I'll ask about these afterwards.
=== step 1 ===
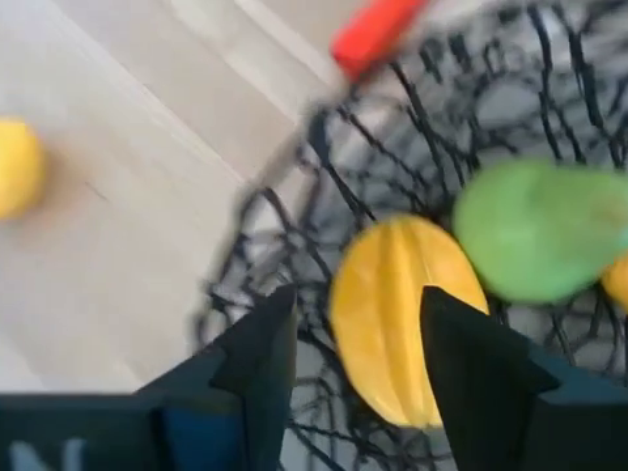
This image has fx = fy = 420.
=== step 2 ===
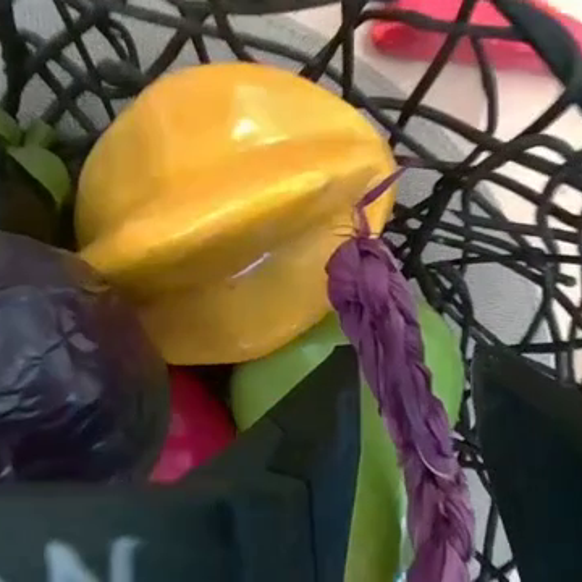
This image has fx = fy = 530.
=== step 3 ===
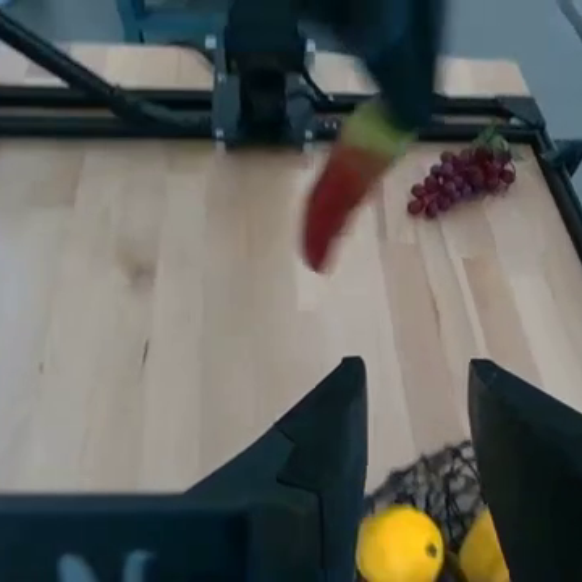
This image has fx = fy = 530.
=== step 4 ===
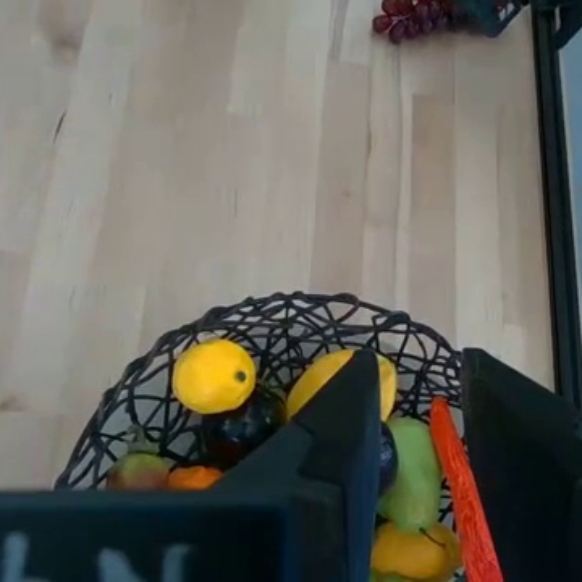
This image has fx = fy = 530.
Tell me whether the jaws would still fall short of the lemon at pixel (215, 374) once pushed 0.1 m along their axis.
Yes
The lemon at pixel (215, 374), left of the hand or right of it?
Left
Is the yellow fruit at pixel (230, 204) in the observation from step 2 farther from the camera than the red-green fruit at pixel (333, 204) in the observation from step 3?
No
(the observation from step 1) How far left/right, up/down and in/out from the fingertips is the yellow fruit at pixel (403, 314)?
Right by 0.026 m; down by 0.039 m; forward by 0.061 m
